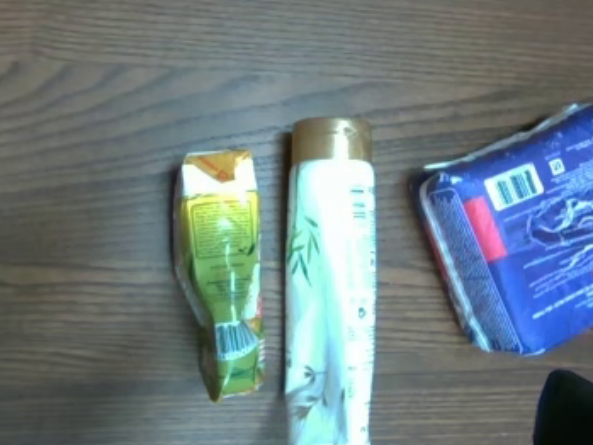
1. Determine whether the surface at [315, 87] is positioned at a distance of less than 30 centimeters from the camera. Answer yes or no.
no
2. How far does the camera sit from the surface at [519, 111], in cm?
around 40.1 centimeters
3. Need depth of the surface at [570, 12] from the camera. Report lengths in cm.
around 41.4 centimeters
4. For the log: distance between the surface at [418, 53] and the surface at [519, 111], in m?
around 0.083 meters
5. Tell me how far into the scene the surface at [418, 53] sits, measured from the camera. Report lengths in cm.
around 38.2 centimeters
